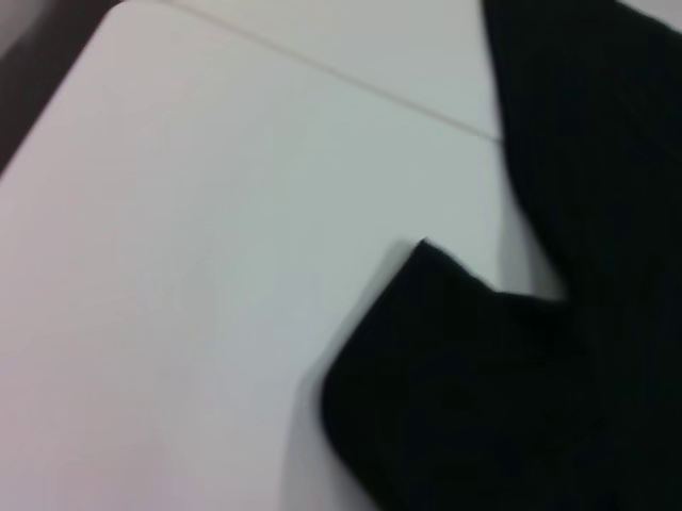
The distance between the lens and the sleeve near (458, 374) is 27.6 centimeters.
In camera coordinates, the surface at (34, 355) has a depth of 21.0 centimeters.
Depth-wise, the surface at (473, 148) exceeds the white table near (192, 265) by 13.0 centimeters.
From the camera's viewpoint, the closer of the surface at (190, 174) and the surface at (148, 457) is the surface at (148, 457).
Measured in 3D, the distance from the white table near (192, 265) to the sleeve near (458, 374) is 12.0 centimeters.
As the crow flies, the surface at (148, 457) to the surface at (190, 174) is 12.8 centimeters.
